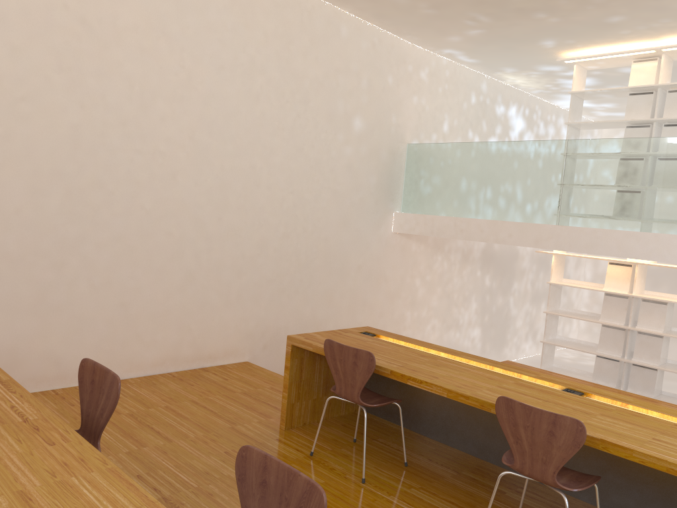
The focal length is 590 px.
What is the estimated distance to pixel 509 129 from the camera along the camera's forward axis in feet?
26.3

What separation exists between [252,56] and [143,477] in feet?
11.4

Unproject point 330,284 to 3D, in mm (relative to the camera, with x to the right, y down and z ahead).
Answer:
(-77, 311, 5929)

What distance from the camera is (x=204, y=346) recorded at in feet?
16.3

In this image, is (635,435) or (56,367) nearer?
(635,435)

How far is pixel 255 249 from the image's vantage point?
5218 millimetres

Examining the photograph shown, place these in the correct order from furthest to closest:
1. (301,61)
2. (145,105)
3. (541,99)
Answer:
1. (541,99)
2. (301,61)
3. (145,105)

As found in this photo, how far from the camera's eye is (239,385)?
15.0 ft

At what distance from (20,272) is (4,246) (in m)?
0.20

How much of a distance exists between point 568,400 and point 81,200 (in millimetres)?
3359

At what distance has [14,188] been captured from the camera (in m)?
3.80

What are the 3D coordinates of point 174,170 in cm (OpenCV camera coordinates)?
(-128, -65, 458)

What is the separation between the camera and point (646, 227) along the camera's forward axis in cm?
476

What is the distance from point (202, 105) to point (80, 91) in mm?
959

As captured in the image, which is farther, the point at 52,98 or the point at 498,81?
the point at 498,81

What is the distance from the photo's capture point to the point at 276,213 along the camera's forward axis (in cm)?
534

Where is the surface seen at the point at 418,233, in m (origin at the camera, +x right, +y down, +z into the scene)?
(0.85, -0.22, 6.26)

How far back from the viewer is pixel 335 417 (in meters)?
4.03

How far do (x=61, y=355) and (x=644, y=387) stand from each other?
5306 mm

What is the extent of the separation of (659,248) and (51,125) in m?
4.55

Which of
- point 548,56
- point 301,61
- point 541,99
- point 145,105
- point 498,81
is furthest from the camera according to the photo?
point 541,99

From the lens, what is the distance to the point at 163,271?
461 centimetres

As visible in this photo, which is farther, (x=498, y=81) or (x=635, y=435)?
(x=498, y=81)
